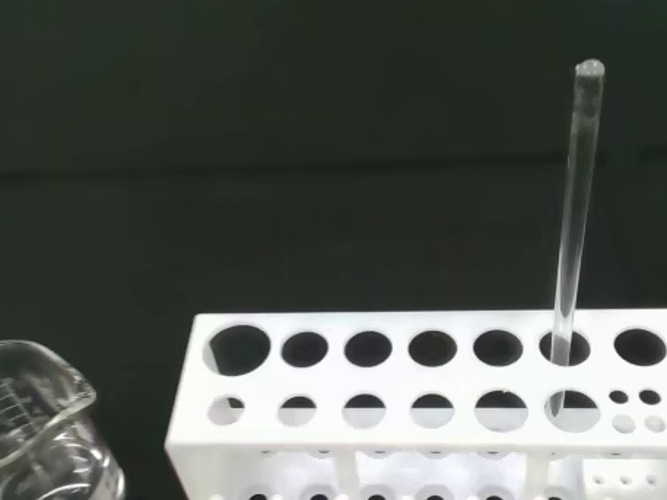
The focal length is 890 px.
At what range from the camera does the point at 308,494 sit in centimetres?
43.7

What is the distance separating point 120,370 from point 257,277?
0.10 meters

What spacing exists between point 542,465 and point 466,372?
49 mm

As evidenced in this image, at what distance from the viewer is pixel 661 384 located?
0.36 m

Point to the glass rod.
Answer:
[572,213]

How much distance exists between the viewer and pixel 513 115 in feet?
2.07

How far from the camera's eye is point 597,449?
1.141 feet

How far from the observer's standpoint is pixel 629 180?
1.885 feet

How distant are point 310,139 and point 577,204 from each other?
0.36 m

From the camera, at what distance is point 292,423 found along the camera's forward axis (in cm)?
38.2

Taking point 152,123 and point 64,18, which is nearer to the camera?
point 152,123

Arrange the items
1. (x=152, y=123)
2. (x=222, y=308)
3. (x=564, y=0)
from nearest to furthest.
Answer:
(x=222, y=308) < (x=152, y=123) < (x=564, y=0)

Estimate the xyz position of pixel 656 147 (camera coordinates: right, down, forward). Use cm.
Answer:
(21.4, -6.8, 59.3)

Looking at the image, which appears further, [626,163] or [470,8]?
[470,8]

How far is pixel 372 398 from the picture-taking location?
38.6 cm

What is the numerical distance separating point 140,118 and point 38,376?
0.30 metres

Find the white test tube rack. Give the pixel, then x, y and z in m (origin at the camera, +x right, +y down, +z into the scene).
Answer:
(448, 445), at (0.046, 0.079, 0.354)

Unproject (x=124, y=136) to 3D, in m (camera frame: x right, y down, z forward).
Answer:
(-0.152, -0.083, 0.661)

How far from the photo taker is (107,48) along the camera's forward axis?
745mm
